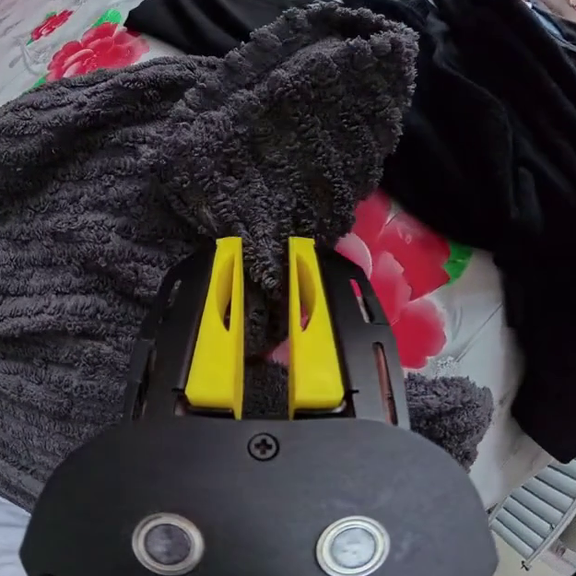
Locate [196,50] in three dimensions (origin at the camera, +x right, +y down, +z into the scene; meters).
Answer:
(-0.090, -0.250, 0.189)

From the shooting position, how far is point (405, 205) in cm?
22.3

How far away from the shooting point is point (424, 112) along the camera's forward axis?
0.204m

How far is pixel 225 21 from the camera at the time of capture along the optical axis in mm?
181

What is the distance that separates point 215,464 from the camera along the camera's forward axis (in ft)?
0.152

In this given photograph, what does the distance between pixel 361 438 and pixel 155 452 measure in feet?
0.143

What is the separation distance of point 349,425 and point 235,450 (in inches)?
0.98

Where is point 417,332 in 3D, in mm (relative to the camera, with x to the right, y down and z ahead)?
(111, 40, 213)

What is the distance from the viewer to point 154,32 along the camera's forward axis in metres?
0.177

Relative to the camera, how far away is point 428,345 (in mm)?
220

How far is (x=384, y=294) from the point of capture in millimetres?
204

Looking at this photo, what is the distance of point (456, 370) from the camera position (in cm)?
22.4

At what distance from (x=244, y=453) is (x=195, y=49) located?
32.9 cm

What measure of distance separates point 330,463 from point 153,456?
0.119 ft

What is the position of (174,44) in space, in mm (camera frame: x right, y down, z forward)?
(-117, -264, 184)

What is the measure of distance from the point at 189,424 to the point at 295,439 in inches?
0.90

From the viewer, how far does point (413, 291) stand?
0.219m
